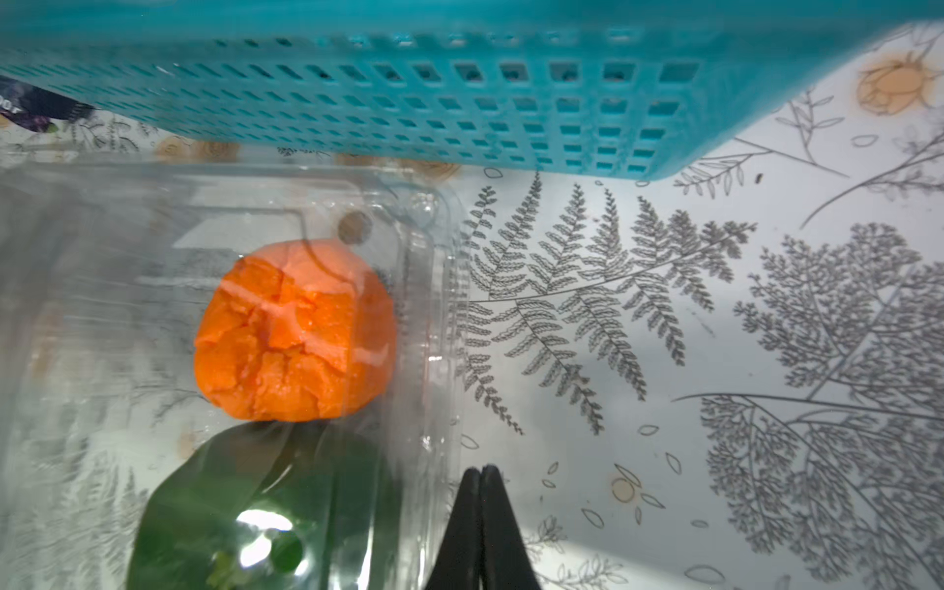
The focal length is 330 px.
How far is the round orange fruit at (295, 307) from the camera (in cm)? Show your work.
Actual size ≈ 5.9 cm
Endpoints: (295, 241), (295, 421)
Apparent size = 421 - 241 = 180 px
Distance = focal length * actual size / apparent size = 330 * 5.9 / 180 = 10.8 cm
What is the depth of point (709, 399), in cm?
11.6
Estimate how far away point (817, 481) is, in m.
0.104
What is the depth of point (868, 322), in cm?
10.7
